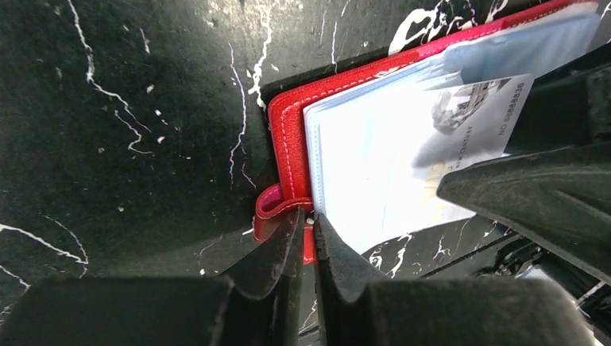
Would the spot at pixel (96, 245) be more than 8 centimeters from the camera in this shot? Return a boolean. true
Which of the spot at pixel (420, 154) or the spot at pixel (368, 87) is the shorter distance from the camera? the spot at pixel (368, 87)
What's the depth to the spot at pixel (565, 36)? 15.3 centimeters
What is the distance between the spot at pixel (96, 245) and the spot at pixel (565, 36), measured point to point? 21.2 centimeters
